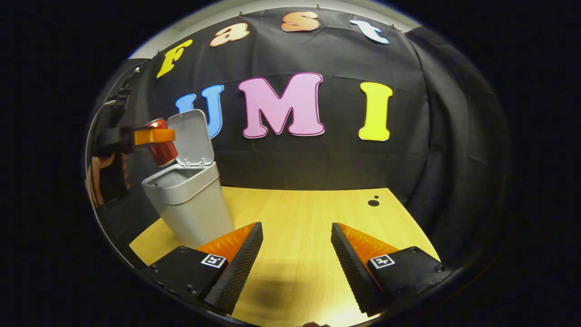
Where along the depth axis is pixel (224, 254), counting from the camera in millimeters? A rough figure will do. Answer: 78
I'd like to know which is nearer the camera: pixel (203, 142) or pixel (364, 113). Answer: pixel (203, 142)
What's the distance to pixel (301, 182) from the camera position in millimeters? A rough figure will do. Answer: 747
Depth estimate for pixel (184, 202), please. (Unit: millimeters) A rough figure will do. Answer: 247
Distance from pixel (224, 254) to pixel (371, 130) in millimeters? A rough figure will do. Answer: 712
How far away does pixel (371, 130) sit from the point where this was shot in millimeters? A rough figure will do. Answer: 589
